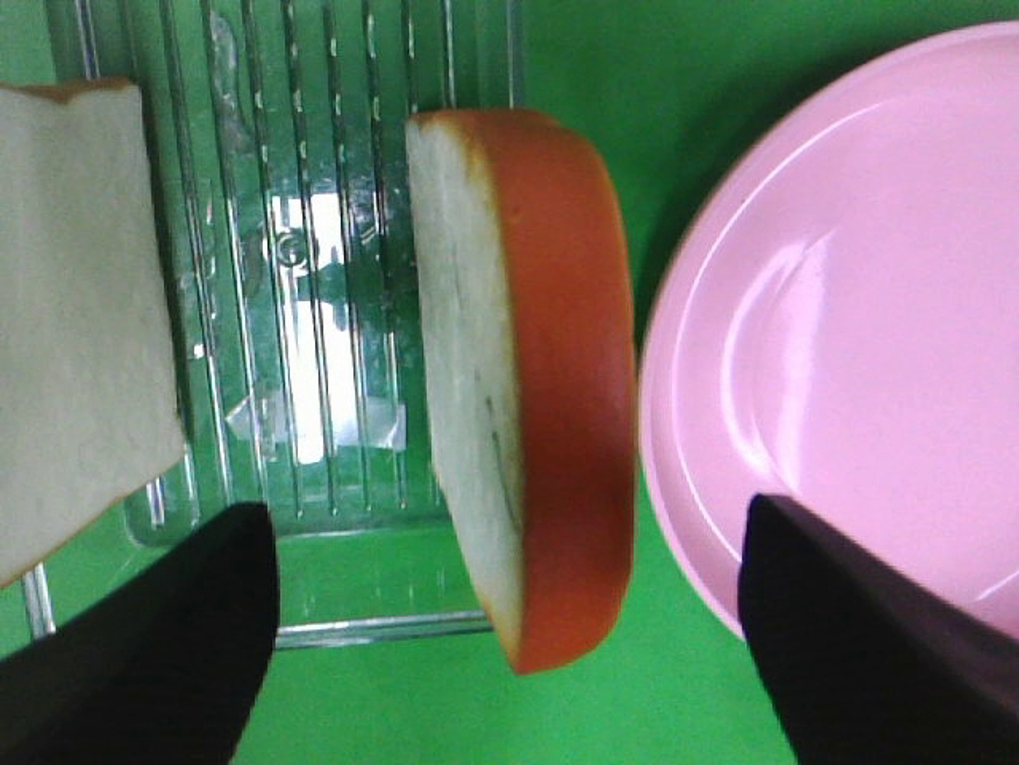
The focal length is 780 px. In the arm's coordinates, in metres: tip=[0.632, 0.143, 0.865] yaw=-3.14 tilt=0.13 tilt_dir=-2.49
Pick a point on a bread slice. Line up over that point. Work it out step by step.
Bread slice: pixel (89, 426)
Going straight down, the gripper lands at: (504, 548)
Error right in the image: about -0.091 m
Error up in the image: about -0.010 m, after correcting for the viewing angle (in raw pixels, the point is above the landing spot)
Image right, in the arm's axes = (cos(yaw), sin(yaw)) = (cos(-3.14), sin(-3.14)) = (-1.000, -0.002)
Image up, in the arm's axes = (-sin(yaw), cos(yaw)) = (0.002, -1.000)
Move = error right * image right + error up * image up = -0.091 * (-1.000, -0.002) + (-0.010) * (0.002, -1.000) = (0.091, 0.010) m
Target = tip + move = (0.632, 0.143) + (0.091, 0.010) = (0.723, 0.153) m
Distance to move = sqrt(0.091^2 + 0.010^2) = 0.092 m
Lined up already (within 0.02 m)? 0.092 >= 0.02, so no
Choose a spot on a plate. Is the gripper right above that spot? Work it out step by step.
Plate: pixel (830, 362)
Going straight down, the gripper lands at: (504, 548)
Error right in the image: about 0.121 m
Error up in the image: about -0.009 m, after correcting for the viewing angle (in raw pixels, the point is above the landing spot)
Image right, in the arm's axes = (cos(yaw), sin(yaw)) = (cos(-3.14), sin(-3.14)) = (-1.000, -0.002)
Image up, in the arm's axes = (-sin(yaw), cos(yaw)) = (0.002, -1.000)
Move = error right * image right + error up * image up = 0.121 * (-1.000, -0.002) + (-0.009) * (0.002, -1.000) = (-0.121, 0.009) m
Target = tip + move = (0.632, 0.143) + (-0.121, 0.009) = (0.511, 0.152) m
Distance to move = sqrt((-0.121)^2 + 0.009^2) = 0.121 m
Lined up (within 0.02 m)? 0.121 >= 0.02, so no
